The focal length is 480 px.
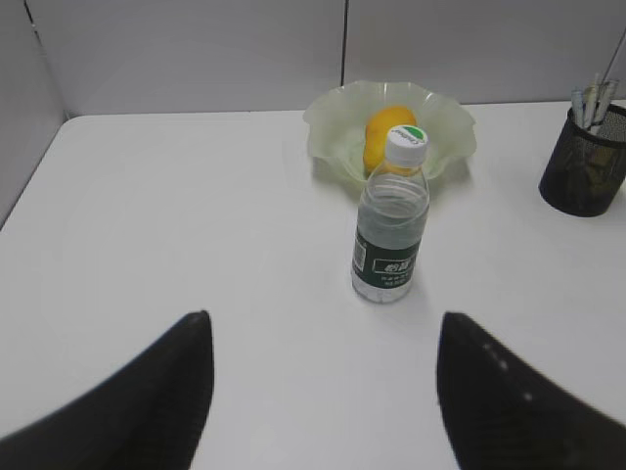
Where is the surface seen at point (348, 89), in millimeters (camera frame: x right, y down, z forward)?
(48, -171, 647)

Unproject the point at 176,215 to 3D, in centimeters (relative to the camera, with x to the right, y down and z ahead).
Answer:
(-15.3, -0.1, 54.0)

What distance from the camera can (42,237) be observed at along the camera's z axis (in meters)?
0.512

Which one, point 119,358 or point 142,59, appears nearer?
point 119,358

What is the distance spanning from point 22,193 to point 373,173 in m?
0.424

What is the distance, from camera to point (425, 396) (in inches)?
15.16

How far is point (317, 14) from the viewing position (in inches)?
24.49

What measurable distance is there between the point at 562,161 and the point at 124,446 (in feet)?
1.846

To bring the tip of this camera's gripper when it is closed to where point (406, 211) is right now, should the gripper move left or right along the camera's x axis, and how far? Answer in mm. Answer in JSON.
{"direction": "right", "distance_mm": 71}

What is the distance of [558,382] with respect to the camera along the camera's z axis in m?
0.395

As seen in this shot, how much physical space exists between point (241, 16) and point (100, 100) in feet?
0.766

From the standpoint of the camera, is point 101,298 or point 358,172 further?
point 358,172

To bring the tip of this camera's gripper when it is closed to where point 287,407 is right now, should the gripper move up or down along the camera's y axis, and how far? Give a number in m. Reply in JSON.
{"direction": "down", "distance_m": 0.113}

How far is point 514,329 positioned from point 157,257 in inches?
13.75

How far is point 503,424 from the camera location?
0.082 meters

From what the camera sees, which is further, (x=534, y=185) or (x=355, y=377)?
(x=534, y=185)

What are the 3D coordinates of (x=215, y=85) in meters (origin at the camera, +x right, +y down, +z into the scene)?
(-0.137, -0.184, 0.677)

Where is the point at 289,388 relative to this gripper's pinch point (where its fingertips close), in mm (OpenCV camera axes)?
(-22, 102, 269)

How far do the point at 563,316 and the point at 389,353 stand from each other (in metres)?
0.168

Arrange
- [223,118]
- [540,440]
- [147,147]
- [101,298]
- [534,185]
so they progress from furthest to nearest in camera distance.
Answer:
1. [223,118]
2. [147,147]
3. [534,185]
4. [101,298]
5. [540,440]

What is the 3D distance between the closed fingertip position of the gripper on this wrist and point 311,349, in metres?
0.306

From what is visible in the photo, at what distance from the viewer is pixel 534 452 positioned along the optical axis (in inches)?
2.77

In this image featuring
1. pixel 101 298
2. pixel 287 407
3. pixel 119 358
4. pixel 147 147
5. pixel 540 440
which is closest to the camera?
pixel 540 440

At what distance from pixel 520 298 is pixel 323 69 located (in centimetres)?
39.9

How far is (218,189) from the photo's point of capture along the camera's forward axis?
0.575 m

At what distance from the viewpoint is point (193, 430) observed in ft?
0.344

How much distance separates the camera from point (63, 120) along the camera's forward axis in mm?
674
